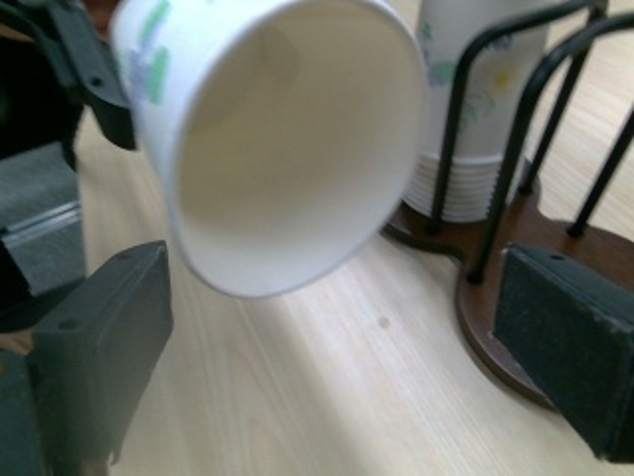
Could you estimate how far the surface at (329, 449) is from the camera?
It's roughly 19.1 cm from the lens.
How long would a straight line from the surface at (141, 336) to the surface at (111, 104) be?
roughly 7.3 cm
Of the two, the surface at (141, 336) and the surface at (111, 104), which one is farther back?
Looks like the surface at (111, 104).
the camera and the surface at (405, 250) more than 50 cm apart? Write 1 for yes and 0 for no.
0
what depth is the surface at (504, 195) at
The depth is 18.2 cm.
How far back from the surface at (387, 52) is the surface at (280, 429) along the optical axis?
9.4 cm farther.
Calculate the distance from the surface at (504, 195) to the surface at (387, 52).
Close to 10.2 cm.
